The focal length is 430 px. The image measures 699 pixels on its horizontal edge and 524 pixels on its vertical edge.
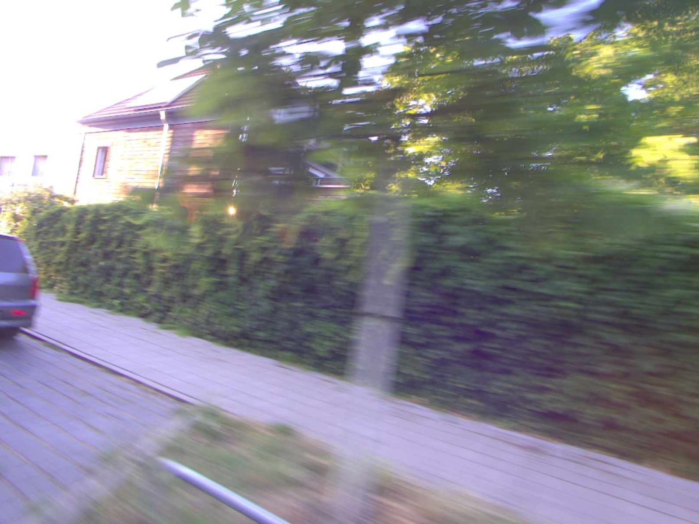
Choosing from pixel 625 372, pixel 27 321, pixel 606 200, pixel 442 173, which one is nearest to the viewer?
pixel 606 200

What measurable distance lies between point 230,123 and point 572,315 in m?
4.31

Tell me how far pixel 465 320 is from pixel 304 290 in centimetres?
261

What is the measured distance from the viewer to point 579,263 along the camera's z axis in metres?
4.79

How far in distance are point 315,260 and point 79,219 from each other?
23.3ft

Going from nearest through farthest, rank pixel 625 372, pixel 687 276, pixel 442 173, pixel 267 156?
1. pixel 267 156
2. pixel 442 173
3. pixel 687 276
4. pixel 625 372

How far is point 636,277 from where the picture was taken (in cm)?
453

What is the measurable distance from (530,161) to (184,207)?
1932mm

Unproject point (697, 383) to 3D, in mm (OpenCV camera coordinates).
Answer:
(3462, 1170, 4331)

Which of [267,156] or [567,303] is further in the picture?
[567,303]

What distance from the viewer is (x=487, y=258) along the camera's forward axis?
17.3 ft

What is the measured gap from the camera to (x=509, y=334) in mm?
5206

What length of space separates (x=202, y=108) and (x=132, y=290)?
8.40 m

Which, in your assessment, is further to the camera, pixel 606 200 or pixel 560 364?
pixel 560 364

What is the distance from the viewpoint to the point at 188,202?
8.28 feet

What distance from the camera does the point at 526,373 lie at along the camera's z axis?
17.1 ft

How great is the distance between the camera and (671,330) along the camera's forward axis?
4.43 meters

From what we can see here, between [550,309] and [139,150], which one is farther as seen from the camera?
[139,150]

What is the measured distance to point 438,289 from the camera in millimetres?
5610

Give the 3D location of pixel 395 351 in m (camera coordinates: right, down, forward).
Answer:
(0.65, 1.23, 6.11)

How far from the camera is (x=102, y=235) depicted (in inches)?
390

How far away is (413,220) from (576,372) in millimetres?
2559

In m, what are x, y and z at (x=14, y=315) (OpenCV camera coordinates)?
(-4.23, 0.65, 5.36)
